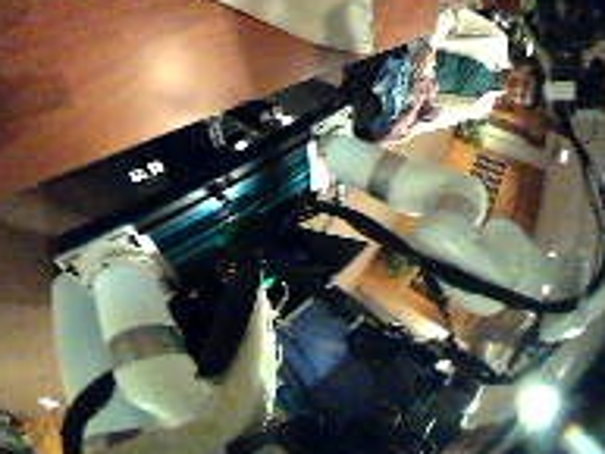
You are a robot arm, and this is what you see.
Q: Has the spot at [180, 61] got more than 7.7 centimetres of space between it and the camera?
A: yep
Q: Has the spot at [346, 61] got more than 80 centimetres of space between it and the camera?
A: nope
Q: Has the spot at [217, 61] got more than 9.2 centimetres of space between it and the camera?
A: yep
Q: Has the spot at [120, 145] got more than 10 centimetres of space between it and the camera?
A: yep
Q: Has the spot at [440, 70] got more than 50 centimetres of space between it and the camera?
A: yep
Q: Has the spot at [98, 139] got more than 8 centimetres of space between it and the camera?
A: yep
